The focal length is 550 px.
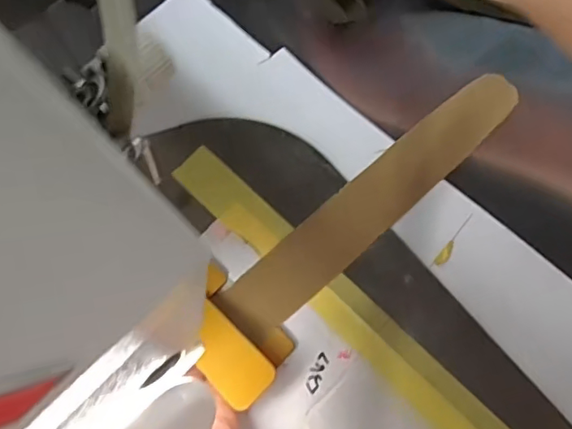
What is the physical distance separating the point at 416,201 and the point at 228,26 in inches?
6.19

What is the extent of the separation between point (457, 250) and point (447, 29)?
0.580 feet

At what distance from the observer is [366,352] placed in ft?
0.911

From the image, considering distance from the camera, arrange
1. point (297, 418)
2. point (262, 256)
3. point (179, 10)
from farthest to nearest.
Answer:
point (179, 10)
point (262, 256)
point (297, 418)

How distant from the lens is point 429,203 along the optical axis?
302mm

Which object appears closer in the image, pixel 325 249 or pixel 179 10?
pixel 325 249

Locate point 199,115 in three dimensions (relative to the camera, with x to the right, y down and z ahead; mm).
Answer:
(-49, -57, 323)

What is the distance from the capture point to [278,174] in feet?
1.019

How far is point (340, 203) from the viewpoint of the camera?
11.93 inches

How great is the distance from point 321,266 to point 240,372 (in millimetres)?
71

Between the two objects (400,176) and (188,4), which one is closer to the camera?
(400,176)

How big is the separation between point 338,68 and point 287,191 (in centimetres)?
15.1

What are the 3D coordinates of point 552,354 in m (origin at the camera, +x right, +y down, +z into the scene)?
(0.135, 0.071, 0.272)

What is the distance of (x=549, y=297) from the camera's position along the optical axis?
279 millimetres

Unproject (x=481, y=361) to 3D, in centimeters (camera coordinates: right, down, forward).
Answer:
(9.9, 7.4, 27.5)

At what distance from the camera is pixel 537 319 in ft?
0.906

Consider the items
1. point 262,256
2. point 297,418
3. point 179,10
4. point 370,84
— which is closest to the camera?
point 297,418

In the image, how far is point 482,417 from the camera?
0.869ft

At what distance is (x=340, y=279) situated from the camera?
0.946 feet

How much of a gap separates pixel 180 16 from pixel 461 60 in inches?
7.45

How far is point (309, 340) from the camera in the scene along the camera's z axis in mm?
280

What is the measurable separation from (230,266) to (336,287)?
5.7cm

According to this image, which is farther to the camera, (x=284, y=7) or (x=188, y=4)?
(x=284, y=7)
